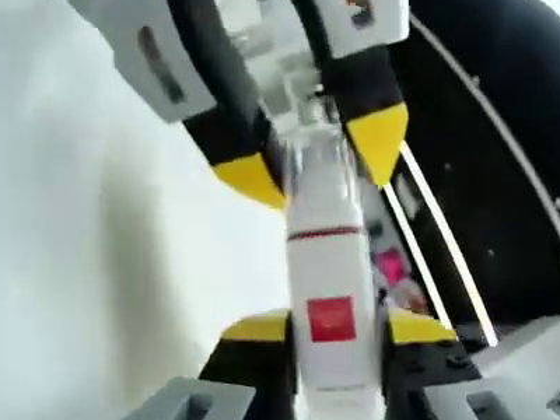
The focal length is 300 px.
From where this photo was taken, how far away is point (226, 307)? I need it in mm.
approximately 172 millimeters
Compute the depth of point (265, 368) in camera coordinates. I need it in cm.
approximately 7.8 centimeters
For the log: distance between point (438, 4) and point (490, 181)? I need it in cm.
approximately 233.9 centimeters
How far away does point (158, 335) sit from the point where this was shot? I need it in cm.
approximately 10.5 centimeters
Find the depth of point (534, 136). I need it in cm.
approximately 196.2 centimeters
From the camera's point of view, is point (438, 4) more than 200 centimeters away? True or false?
true
